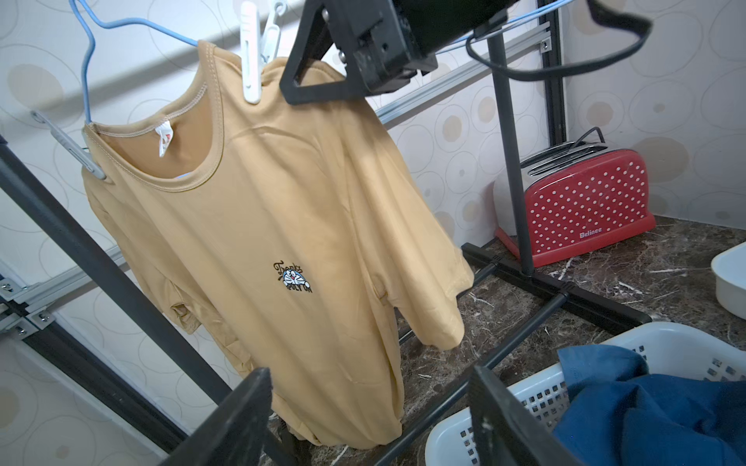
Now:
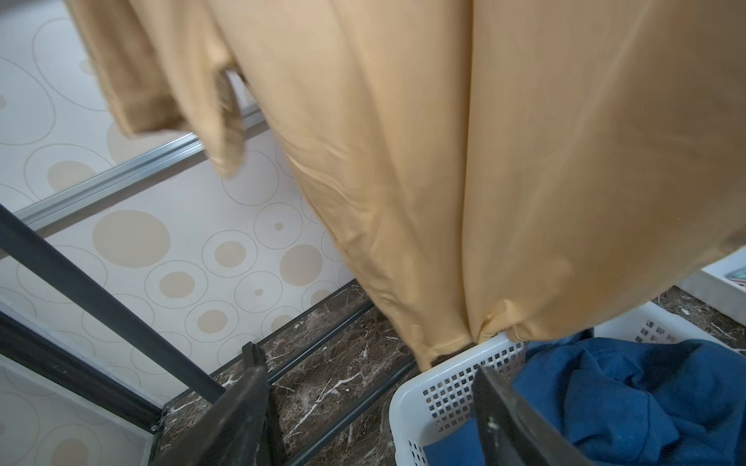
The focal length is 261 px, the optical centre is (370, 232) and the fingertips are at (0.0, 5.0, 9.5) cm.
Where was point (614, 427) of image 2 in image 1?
out of view
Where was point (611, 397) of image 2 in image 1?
[677, 444]
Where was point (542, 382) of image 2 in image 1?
[591, 423]
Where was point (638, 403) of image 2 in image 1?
[710, 452]
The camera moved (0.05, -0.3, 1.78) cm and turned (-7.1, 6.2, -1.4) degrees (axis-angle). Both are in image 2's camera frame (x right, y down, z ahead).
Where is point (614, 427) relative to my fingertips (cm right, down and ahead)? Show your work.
In image 1: out of view, so can't triangulate
Estimated depth ≈ 21.2 cm
Right of the camera ≈ 19.9 cm
Down from the camera ≈ 14.9 cm
From the fingertips = (right, down, depth) − fingertips = (19.9, 14.9, 21.2) − (0.0, 5.0, 9.5) = (19.9, 9.9, 11.7) cm
Between the fingers? no
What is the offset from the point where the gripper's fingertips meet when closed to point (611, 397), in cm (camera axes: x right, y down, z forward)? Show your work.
In image 1: (677, 444)
Lens distortion: small, but non-square pixels can throw off triangulation
Estimated depth ≈ 22.2 cm
Right of the camera ≈ 20.6 cm
Down from the camera ≈ 13.2 cm
From the fingertips = (right, down, depth) − fingertips = (20.6, 13.2, 22.2) − (0.0, 5.0, 9.5) = (20.6, 8.2, 12.7) cm
Between the fingers? no
